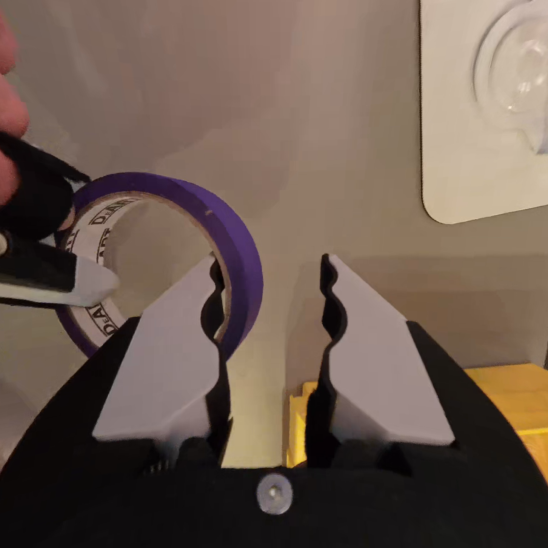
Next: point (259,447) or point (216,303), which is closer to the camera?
Point (216,303).

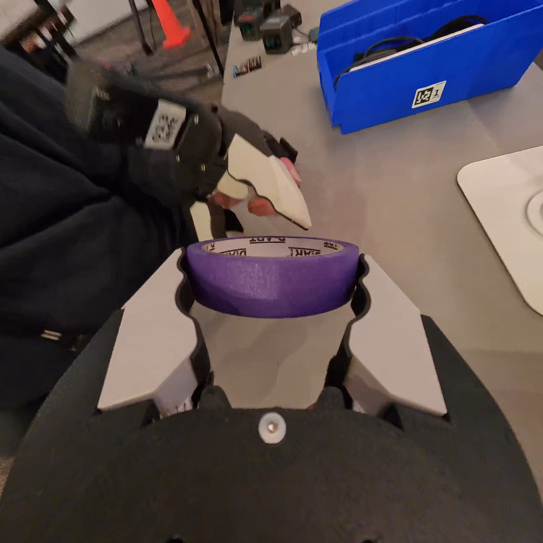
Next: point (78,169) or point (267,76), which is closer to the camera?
Point (78,169).

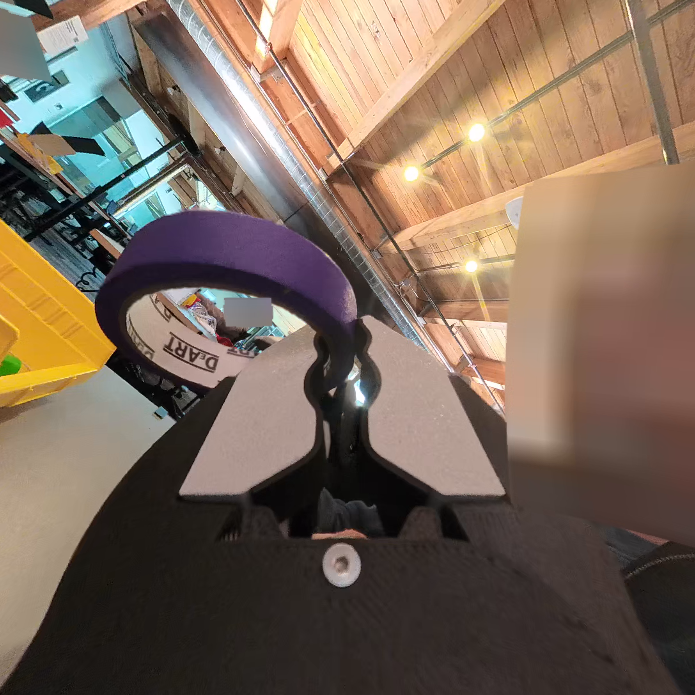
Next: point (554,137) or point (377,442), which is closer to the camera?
Point (377,442).

